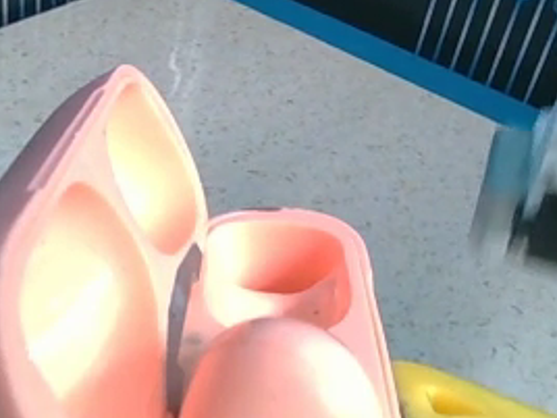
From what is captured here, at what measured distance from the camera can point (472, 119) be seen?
673 millimetres

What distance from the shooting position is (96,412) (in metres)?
0.059

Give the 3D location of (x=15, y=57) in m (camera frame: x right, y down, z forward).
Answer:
(-0.206, -0.119, 0.620)

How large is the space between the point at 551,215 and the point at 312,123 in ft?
1.405

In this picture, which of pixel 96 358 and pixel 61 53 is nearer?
pixel 96 358

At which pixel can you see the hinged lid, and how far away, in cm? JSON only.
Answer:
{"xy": [48, 325], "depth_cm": 5.9}

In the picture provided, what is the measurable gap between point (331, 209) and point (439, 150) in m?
0.127

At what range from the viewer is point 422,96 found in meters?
0.685

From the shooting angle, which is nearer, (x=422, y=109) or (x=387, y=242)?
(x=387, y=242)

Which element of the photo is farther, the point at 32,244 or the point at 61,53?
the point at 61,53

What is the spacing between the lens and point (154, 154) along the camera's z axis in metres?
0.093

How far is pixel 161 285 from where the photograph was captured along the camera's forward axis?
77 millimetres

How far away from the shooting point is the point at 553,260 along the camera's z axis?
0.689 feet

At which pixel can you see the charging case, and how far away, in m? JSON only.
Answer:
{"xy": [17, 396], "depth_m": 0.049}

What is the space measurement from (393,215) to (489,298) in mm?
86

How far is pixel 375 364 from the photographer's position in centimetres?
7.4

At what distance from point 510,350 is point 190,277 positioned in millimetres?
422

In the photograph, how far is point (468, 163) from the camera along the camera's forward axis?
0.620m

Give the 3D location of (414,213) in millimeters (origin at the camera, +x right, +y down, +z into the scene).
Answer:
(93, 2, 559)
